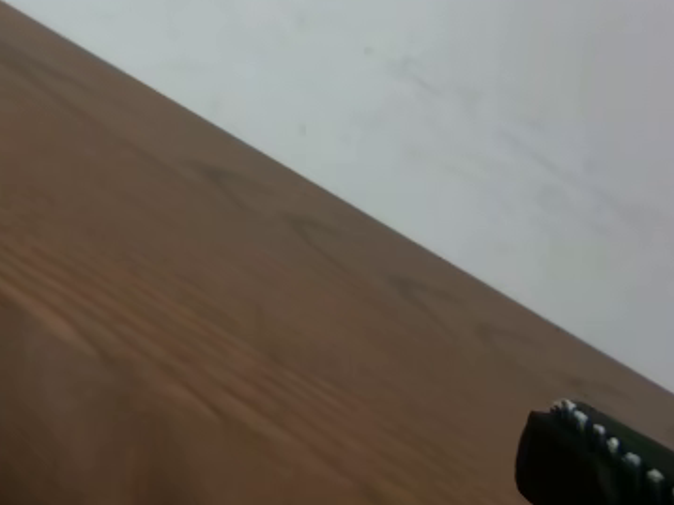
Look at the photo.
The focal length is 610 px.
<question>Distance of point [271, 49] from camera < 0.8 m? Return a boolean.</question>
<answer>True</answer>
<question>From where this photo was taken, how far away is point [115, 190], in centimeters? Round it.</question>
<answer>About 42 cm from the camera.</answer>
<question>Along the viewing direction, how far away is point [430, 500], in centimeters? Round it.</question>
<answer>Roughly 38 cm from the viewpoint.</answer>
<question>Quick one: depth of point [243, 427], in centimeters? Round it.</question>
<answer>Roughly 33 cm from the viewpoint.</answer>
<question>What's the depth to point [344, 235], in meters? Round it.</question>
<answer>Estimated at 0.58 m.</answer>
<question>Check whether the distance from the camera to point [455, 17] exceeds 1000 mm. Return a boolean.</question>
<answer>False</answer>
